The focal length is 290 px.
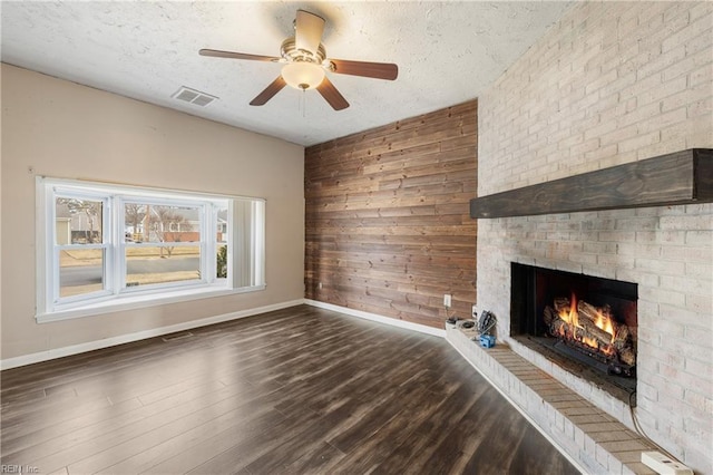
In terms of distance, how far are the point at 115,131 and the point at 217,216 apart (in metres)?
1.74

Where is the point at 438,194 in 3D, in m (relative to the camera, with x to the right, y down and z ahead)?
(1.08, -0.56, 3.85)

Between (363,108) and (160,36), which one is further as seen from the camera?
(363,108)

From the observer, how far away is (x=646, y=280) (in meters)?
1.57

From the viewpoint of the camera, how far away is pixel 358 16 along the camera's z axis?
212 cm

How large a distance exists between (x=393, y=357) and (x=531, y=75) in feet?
9.71

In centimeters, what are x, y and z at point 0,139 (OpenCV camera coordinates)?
(-332, -91, 273)

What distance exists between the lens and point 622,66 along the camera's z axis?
171cm

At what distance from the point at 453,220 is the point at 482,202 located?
3.24ft

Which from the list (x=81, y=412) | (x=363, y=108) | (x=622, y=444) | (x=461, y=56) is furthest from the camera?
(x=363, y=108)

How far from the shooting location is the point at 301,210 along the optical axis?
547 cm

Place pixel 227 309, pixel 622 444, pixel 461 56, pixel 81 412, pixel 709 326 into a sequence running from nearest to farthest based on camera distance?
pixel 709 326 → pixel 622 444 → pixel 81 412 → pixel 461 56 → pixel 227 309

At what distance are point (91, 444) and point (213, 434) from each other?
2.31 feet

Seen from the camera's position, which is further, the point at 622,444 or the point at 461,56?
the point at 461,56

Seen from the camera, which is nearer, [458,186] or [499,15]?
[499,15]

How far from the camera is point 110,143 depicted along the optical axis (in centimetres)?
335

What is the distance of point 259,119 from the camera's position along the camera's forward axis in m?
4.17

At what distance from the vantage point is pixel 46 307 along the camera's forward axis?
2.99 m

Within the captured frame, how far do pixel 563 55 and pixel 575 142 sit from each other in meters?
0.68

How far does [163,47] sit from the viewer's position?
2514 millimetres

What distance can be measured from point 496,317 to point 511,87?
2.26 m

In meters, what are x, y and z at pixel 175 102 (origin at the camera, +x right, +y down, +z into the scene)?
(-2.22, -1.66, 3.59)

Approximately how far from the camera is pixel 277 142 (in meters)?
5.03
